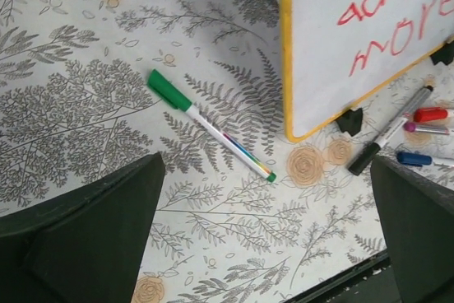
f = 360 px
| sideways offset of the red marker at pixel (427, 114) from fingertips | Right 6.9 inches |
| remaining fingertip advance to the red marker at pixel (427, 114) | 6.8 inches |
